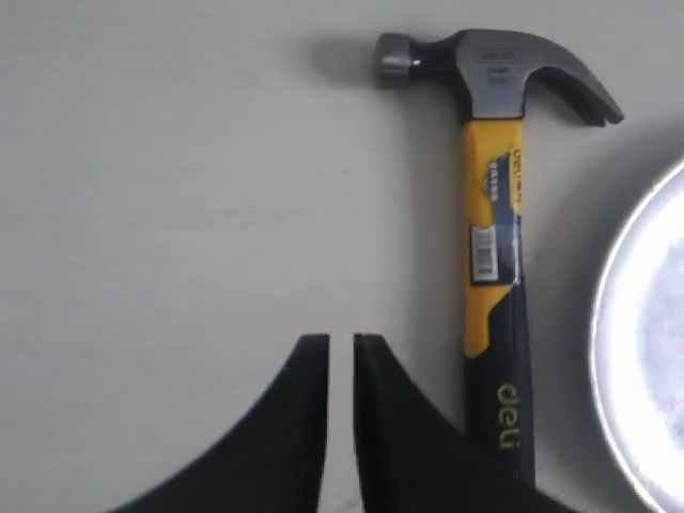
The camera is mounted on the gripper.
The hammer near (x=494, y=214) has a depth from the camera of 0.227 metres.
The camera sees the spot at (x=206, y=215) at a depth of 0.243 metres.
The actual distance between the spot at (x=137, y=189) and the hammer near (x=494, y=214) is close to 0.160 metres.
